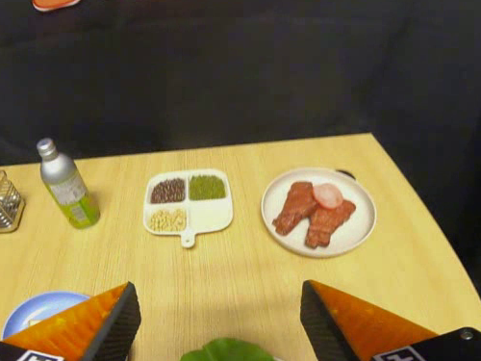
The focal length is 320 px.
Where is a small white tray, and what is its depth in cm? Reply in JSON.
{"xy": [210, 214], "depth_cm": 53.1}
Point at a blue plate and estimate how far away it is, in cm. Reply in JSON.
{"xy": [43, 305], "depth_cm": 36.9}
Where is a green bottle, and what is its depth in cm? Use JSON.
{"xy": [61, 175], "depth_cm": 44.6}
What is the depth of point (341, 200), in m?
0.508
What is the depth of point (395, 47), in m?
0.508
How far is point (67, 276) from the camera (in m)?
0.442
